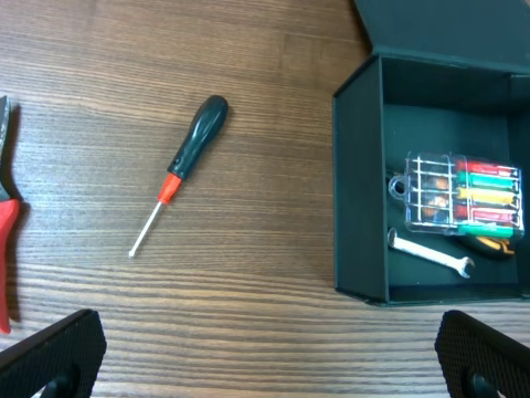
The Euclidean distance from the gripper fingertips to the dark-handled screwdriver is 22.2 centimetres.
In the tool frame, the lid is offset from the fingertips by 18.1 centimetres right, 6.6 centimetres up and 26.3 centimetres forward.
